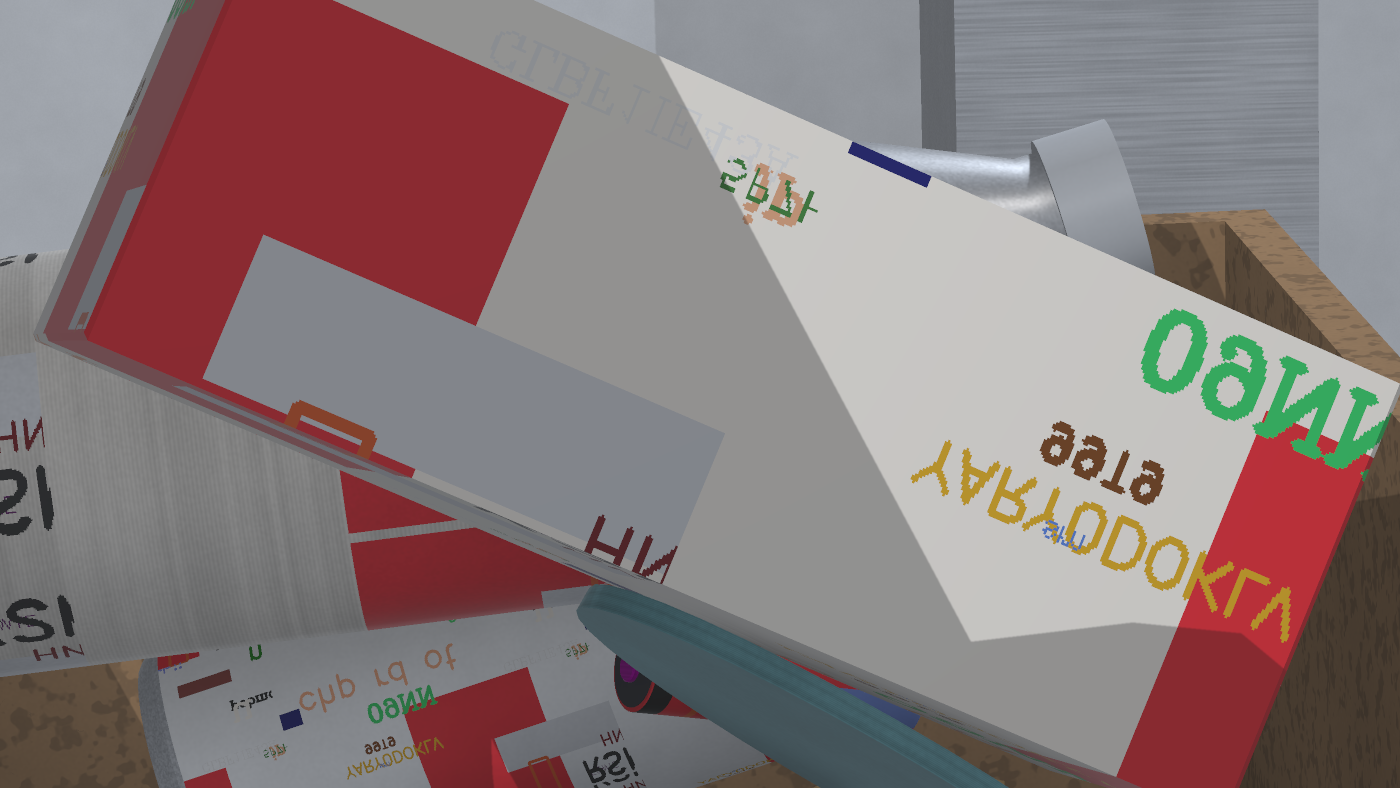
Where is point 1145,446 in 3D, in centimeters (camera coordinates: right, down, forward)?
(6.0, 0.7, 75.6)

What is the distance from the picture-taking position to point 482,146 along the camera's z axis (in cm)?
73.8

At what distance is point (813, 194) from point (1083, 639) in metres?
0.070

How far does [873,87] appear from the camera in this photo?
3089 millimetres

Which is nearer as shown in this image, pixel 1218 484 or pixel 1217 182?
pixel 1218 484

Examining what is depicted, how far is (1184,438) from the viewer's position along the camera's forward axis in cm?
75.7

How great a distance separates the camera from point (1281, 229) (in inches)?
40.24

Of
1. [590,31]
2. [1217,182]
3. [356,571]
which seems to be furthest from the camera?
[1217,182]

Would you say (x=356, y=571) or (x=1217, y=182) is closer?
(x=356, y=571)

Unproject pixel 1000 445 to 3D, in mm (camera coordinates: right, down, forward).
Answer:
(40, 7, 752)

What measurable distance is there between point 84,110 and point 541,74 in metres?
2.364

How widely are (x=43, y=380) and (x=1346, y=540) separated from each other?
217mm

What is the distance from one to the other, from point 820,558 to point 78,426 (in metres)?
0.161

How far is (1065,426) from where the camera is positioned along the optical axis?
754mm

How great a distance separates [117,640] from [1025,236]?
195 mm

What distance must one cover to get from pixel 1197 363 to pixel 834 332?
5.0 cm

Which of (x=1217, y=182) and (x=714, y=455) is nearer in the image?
(x=714, y=455)

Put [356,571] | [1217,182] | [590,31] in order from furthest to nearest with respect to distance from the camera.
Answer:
1. [1217,182]
2. [356,571]
3. [590,31]

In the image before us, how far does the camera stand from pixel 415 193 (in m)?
0.737

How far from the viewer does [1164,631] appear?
75.6 centimetres

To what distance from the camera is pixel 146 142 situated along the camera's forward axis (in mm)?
761

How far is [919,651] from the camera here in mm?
750

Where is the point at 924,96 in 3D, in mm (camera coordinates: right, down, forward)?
(115, -152, 2878)
